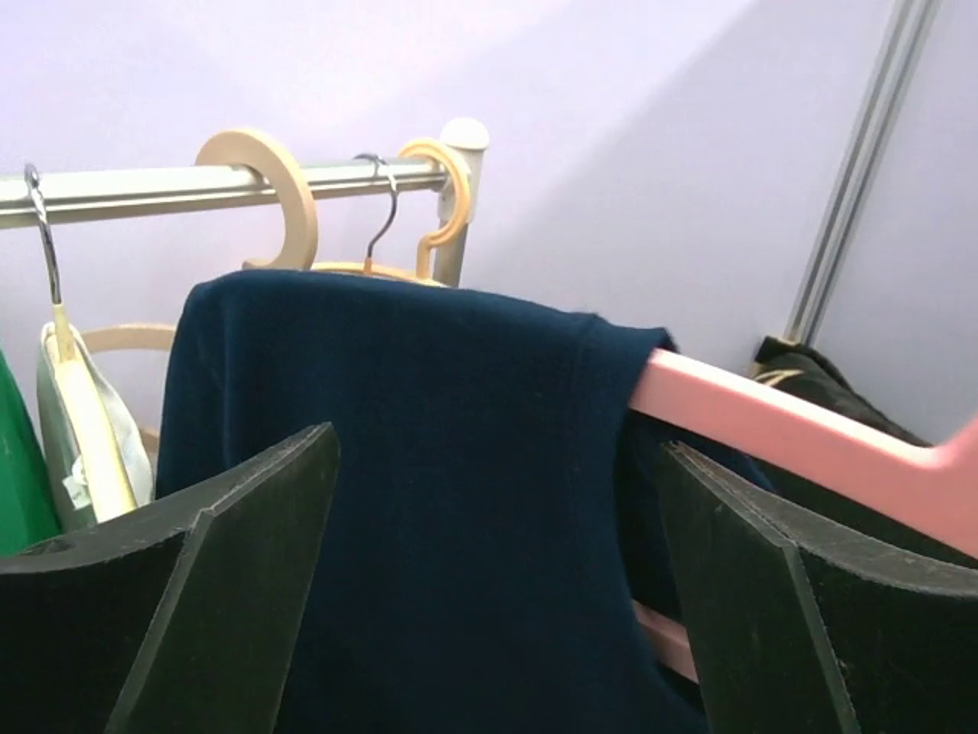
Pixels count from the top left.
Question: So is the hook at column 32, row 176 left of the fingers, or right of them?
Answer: left

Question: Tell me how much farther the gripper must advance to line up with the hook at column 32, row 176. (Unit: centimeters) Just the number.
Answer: 11

